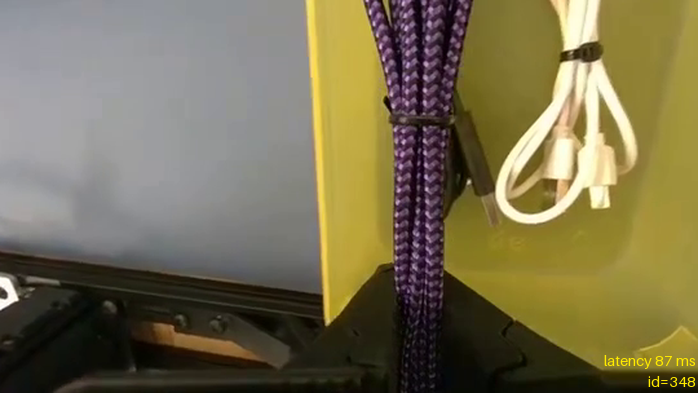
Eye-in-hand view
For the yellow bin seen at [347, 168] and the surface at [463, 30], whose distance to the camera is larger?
yellow bin seen at [347, 168]
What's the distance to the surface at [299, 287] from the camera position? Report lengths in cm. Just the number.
23
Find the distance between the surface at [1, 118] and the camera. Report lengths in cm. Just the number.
23
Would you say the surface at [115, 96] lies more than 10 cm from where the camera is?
yes
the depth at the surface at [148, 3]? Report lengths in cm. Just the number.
19
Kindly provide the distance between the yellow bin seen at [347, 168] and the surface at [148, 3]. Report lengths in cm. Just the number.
13
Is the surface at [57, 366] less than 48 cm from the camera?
yes
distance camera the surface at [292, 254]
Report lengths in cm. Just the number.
22
